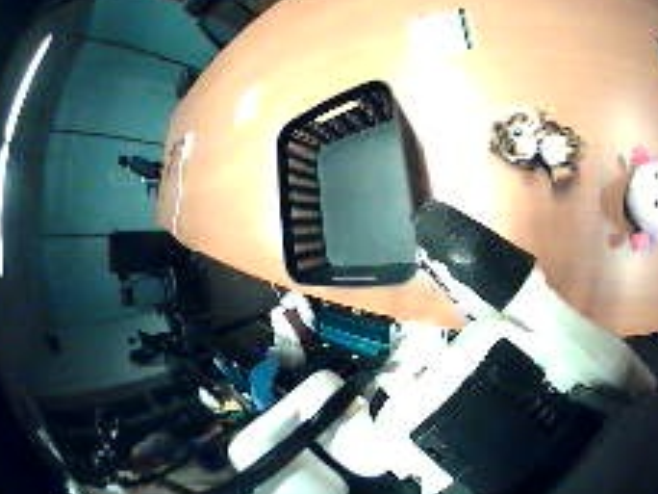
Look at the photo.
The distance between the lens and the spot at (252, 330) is 239.7 cm.
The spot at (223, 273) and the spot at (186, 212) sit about 153.3 cm from each other.
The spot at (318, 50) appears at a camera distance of 56.2 cm.
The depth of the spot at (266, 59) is 74.9 cm.
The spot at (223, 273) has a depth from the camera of 268.0 cm.
